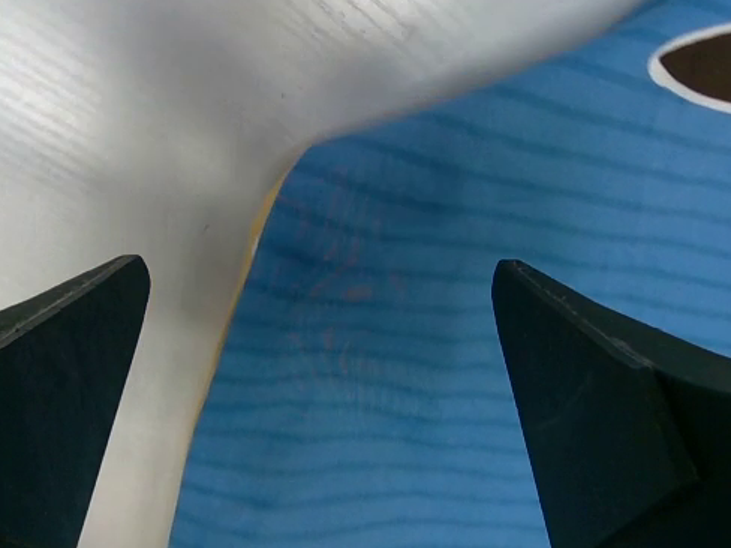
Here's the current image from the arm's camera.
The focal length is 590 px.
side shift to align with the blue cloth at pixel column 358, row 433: right by 1.2 cm
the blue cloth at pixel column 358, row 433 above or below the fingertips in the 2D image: below
